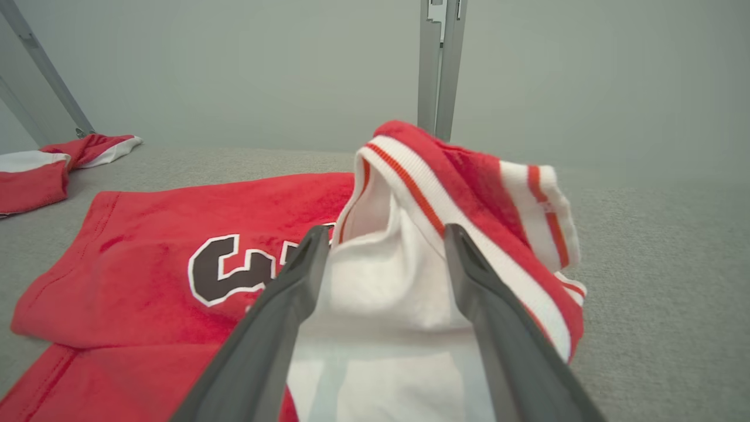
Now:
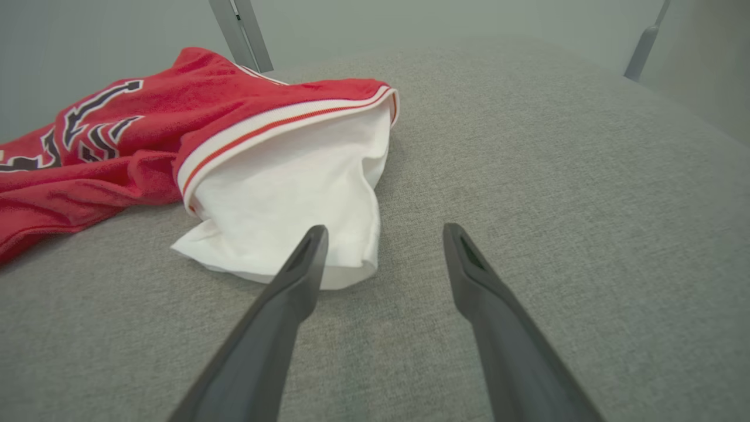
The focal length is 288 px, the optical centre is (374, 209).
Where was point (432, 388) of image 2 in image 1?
out of view
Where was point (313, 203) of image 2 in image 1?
out of view
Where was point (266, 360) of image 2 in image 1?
on the gripper
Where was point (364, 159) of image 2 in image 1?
out of view
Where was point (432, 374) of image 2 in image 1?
out of view
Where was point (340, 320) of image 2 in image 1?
out of view
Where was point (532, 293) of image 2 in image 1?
out of view
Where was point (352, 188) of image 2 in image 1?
out of view
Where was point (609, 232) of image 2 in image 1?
out of view
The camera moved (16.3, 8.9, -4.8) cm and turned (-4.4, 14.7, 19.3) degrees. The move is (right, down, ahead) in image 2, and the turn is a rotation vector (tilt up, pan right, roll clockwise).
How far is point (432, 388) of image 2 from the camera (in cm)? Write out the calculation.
Match in image 1: out of view, so can't triangulate
Depth by eye ≈ 11.8 cm
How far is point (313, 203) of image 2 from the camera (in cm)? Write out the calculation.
Match in image 1: out of view, so can't triangulate
Depth by eye ≈ 14.6 cm
